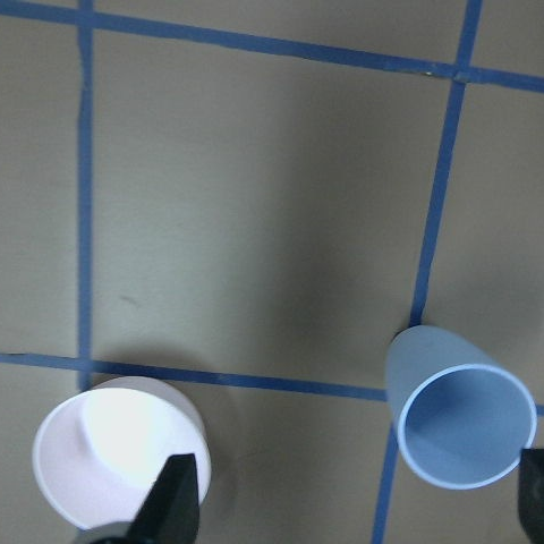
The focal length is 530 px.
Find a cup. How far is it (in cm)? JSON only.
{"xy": [465, 416], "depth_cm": 37.8}
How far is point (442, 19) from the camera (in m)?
0.345
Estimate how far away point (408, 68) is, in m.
0.353
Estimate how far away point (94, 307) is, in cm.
39.5
